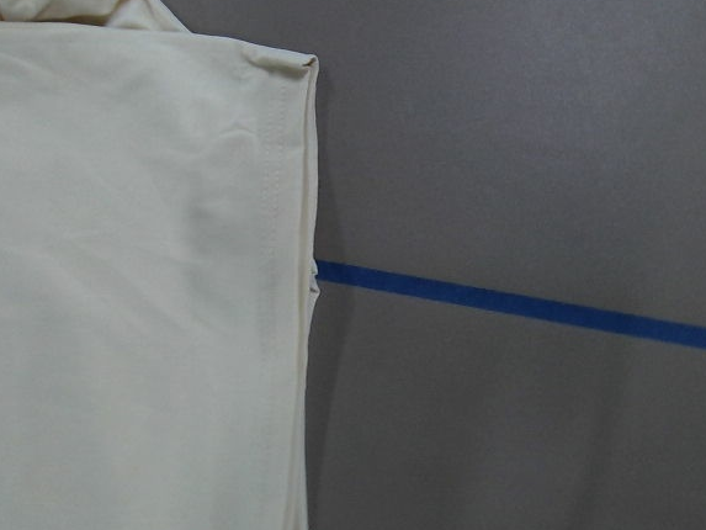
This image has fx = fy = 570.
**Question:** If you measured straight from the spot at pixel (62, 528) to the spot at pixel (612, 148) with a ruler, what would you get, in inches? Answer in a sentence.
**Answer:** That's roughly 13 inches.

**Question:** Checking: how far is the spot at pixel (162, 37) from my camera right now, in inches? Tell me briefly.
**Answer:** Estimated at 12 inches.

**Question:** Looking at this photo, what's the depth of the spot at pixel (62, 528), in inches? Tell me briefly.
**Answer:** Around 11 inches.

**Question:** Range to the spot at pixel (612, 148), in inches? Tell me briefly.
**Answer:** Roughly 11 inches from the viewpoint.

**Question:** Give the 3D distance separating the spot at pixel (222, 515) and the spot at pixel (239, 137). [inches] Tell me briefly.
**Answer:** Approximately 7 inches.

**Question:** Tell me the distance between the spot at pixel (1, 38) and the spot at pixel (162, 37). [inches] Tell me briefly.
**Answer:** Roughly 3 inches in a straight line.

